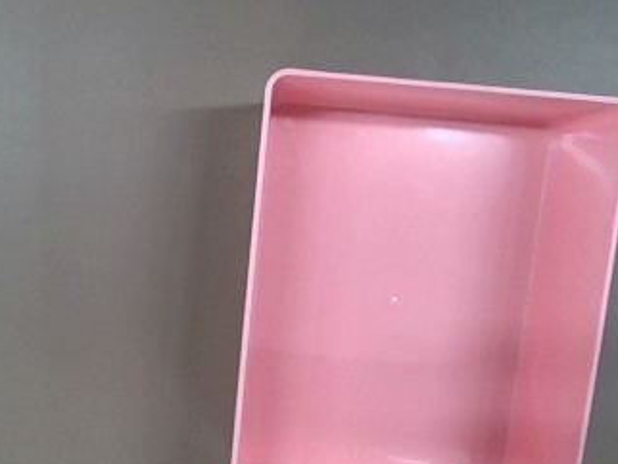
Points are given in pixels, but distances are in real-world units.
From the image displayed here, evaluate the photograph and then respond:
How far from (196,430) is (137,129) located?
0.249 meters

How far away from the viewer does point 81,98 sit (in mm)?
569

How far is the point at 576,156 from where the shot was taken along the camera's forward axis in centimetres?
58.2

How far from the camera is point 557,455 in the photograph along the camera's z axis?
55.5cm

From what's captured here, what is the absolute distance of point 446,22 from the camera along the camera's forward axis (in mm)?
599

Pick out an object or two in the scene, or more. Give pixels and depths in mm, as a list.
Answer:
- bin (444, 91): 522 mm

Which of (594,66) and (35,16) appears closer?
(35,16)

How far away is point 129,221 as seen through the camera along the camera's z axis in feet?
1.903

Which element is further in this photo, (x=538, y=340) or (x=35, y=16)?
(x=538, y=340)

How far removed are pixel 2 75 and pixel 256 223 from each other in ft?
0.796

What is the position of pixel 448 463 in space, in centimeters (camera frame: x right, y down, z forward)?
(11.4, 19.2, 62.4)

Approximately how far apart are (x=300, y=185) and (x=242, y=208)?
0.160 feet

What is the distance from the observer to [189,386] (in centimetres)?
59.5

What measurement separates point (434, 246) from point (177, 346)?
0.724 ft

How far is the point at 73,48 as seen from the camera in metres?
0.565

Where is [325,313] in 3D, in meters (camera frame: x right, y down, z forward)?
(0.012, 0.066, 0.603)

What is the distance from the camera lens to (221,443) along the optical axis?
60.1 cm
